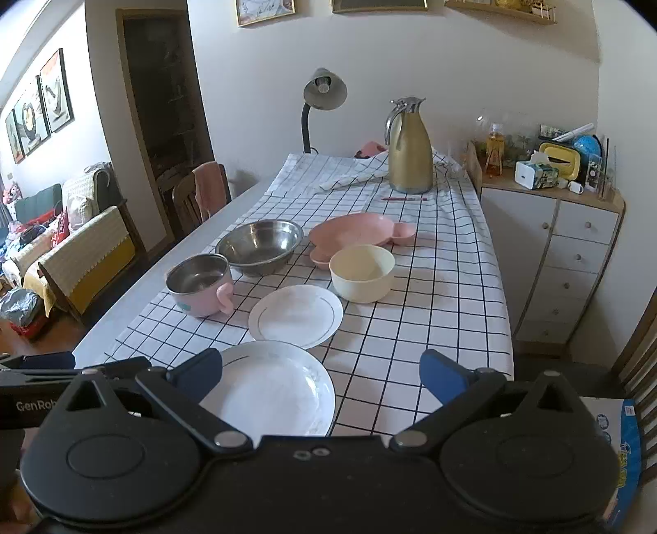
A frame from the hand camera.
Between pixel (549, 356) and pixel (274, 407), the lens is nearest to pixel (274, 407).
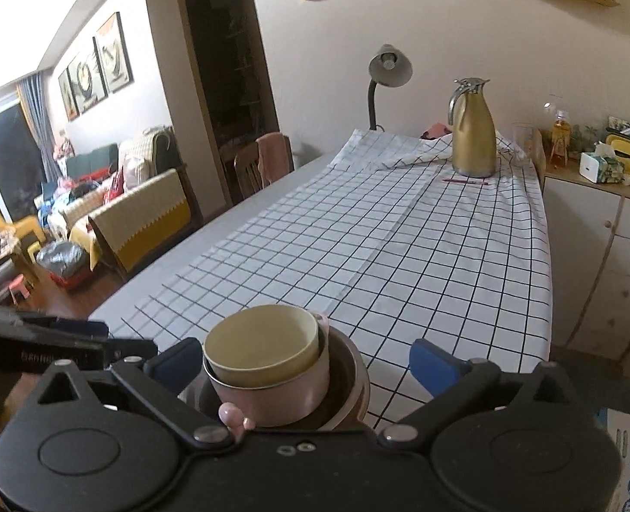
Between pixel (396, 251) and pixel (572, 221), the lens is nearest to pixel (396, 251).
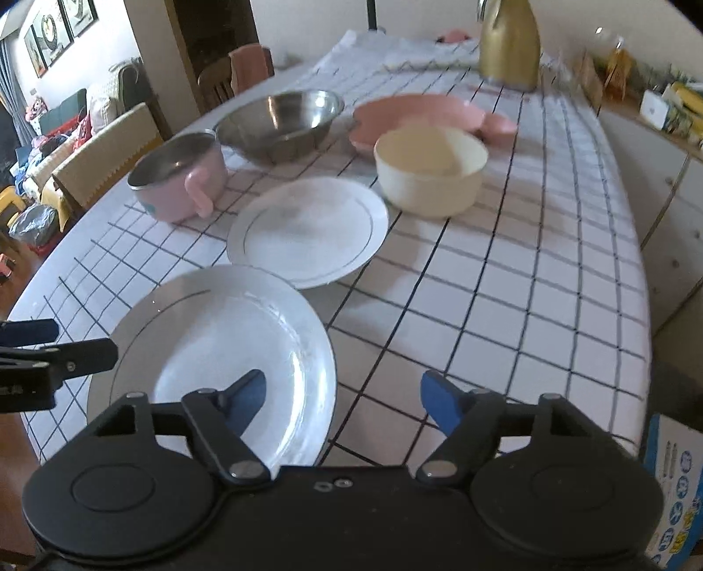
Between pixel (552, 311) and pixel (278, 272), the lens is nearest to pixel (552, 311).
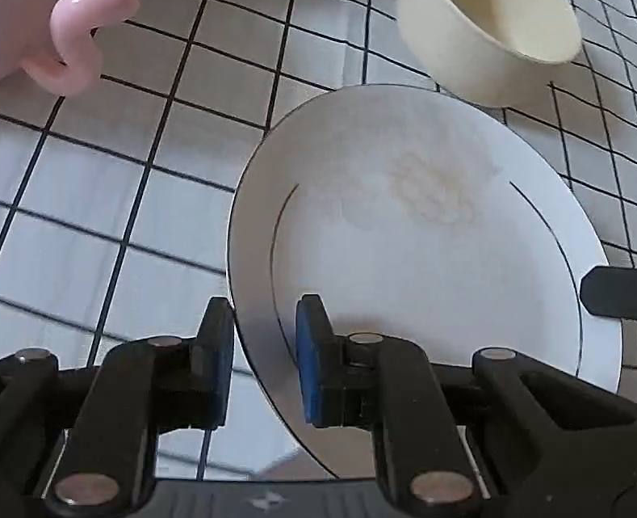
Between pixel (117, 11) and pixel (125, 368), the lens is nearest to pixel (125, 368).
